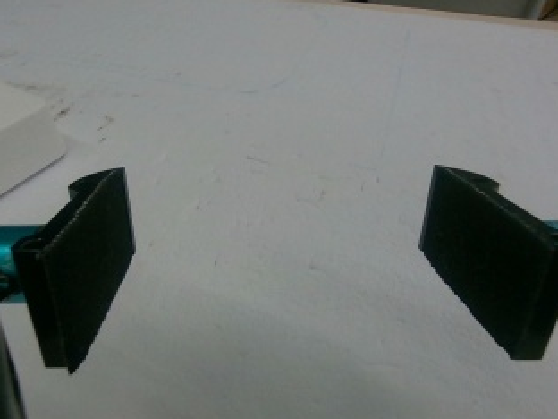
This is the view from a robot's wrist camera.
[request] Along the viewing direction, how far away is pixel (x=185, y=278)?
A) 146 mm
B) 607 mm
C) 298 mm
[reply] A)
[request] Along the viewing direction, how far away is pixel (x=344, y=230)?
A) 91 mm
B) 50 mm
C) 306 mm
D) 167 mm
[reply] D)
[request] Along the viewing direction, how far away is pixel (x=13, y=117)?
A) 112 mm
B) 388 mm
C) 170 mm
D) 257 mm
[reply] C)
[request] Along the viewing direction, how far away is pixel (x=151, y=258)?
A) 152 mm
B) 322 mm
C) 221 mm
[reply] A)
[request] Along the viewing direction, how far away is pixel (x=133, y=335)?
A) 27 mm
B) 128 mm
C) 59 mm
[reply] B)
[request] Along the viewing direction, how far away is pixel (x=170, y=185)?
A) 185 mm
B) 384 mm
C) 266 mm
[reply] A)
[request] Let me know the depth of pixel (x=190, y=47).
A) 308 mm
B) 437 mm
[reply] A)
